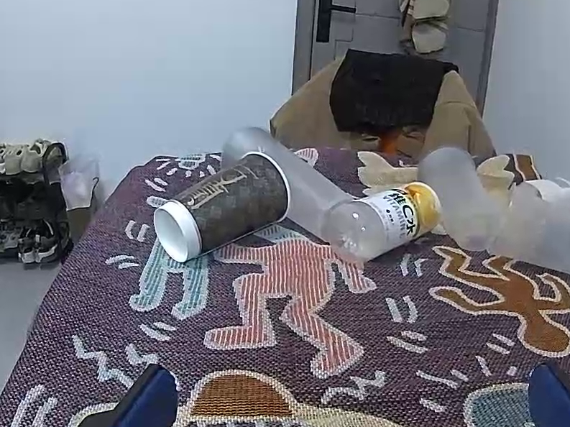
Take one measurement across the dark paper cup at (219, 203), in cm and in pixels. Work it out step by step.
Physical span ≈ 7.0 cm
Edges: (206, 178), (237, 238)
Span in pixels = √((237 − 206)² + (238 − 178)²) = 68 px
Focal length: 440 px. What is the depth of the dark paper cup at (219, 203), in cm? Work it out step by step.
Depth = focal length × physical span ÷ span in pixels = 440 × 7.0 ÷ 68 = 45.3 cm
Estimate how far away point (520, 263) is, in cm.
49.0
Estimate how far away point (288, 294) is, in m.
0.40
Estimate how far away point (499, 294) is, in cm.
42.8
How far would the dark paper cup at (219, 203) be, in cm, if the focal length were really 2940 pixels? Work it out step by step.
Depth = focal length × physical span ÷ span in pixels = 2940 × 7.0 ÷ 68 = 302.6 cm
